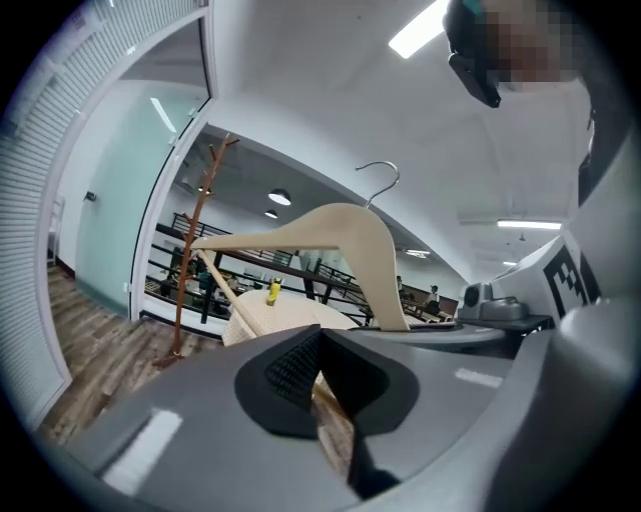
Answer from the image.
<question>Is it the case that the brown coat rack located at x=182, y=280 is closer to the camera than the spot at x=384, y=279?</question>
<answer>No.</answer>
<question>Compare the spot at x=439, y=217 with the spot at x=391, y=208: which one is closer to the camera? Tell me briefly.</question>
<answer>the spot at x=391, y=208</answer>
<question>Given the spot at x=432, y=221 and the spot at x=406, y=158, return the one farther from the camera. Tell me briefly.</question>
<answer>the spot at x=432, y=221</answer>
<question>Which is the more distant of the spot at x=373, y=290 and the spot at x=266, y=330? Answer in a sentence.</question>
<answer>The spot at x=266, y=330, it's more distant.</answer>
